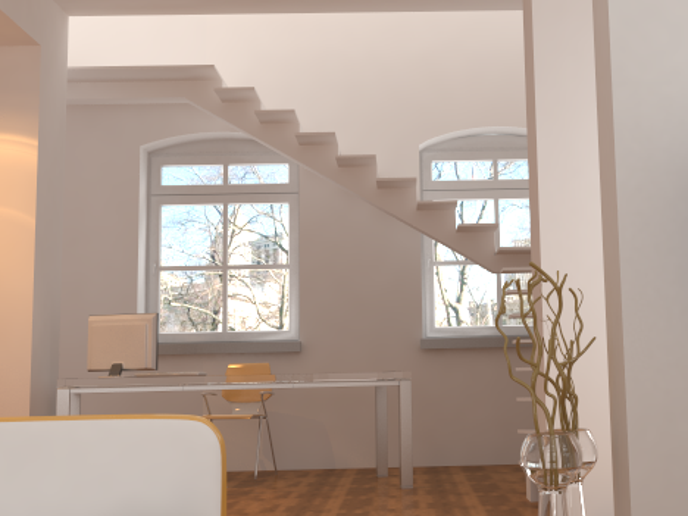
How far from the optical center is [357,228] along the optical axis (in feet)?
35.1

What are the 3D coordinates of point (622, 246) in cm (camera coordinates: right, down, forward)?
(91, -4, 422)

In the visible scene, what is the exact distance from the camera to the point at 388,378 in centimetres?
863

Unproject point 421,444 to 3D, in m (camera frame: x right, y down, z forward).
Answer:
(0.62, 1.48, 10.53)

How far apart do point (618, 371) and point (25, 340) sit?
213 inches

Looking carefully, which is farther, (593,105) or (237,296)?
(237,296)

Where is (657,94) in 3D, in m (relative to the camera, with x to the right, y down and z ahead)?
(1.04, -0.54, 4.25)

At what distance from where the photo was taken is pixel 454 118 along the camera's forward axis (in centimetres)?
1074

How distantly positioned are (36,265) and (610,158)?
5438 millimetres

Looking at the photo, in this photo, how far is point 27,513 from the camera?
10.0ft

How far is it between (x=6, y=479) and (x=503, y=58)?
825 cm

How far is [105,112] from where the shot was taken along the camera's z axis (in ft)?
35.7

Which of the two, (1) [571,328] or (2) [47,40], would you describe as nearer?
(1) [571,328]

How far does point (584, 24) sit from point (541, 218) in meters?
1.06

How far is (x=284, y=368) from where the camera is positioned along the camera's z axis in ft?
34.9

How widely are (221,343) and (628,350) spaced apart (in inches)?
263

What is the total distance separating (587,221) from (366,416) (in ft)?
14.1

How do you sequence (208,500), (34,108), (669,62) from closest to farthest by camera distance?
1. (208,500)
2. (669,62)
3. (34,108)

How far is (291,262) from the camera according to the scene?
435 inches

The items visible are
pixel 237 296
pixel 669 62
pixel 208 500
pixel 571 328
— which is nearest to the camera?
pixel 208 500

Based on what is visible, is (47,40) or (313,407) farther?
(313,407)

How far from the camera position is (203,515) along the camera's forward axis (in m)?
3.07

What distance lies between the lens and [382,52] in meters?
10.8
